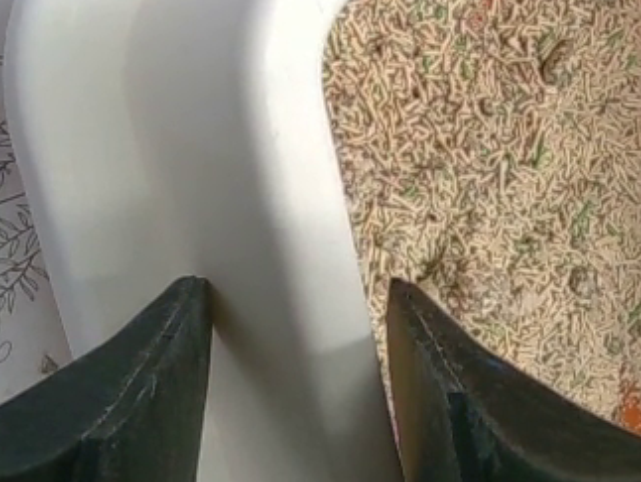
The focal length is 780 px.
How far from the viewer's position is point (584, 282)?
33.0 cm

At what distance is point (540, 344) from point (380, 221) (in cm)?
9.6

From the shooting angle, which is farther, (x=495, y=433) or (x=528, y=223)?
(x=528, y=223)

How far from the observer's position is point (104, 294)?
151mm

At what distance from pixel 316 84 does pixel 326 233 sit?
21 millimetres

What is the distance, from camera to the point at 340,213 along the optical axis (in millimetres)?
114

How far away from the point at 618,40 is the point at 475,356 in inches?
9.88

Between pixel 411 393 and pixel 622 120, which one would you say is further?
pixel 622 120

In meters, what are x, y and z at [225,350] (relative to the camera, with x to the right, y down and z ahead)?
(-0.018, 0.020, 0.148)

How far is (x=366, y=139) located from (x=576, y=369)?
15.0 cm

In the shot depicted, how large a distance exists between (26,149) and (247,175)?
0.172 ft

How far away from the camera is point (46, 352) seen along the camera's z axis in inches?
10.28

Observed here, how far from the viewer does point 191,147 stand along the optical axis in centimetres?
13.0

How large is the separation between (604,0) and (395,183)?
0.386 feet

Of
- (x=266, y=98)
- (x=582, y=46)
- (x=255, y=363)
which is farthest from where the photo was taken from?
(x=582, y=46)

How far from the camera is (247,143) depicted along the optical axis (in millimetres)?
111

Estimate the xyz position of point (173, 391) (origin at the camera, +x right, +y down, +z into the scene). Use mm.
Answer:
(-19, 20, 102)

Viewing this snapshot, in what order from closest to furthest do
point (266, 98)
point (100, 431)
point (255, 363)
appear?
point (100, 431) → point (266, 98) → point (255, 363)

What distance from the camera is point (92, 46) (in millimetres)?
142

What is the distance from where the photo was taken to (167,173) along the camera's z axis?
14.3 centimetres

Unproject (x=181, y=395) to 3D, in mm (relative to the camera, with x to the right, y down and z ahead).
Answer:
(-19, 21, 109)

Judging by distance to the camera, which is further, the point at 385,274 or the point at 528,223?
the point at 528,223

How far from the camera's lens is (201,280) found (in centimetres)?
13.8
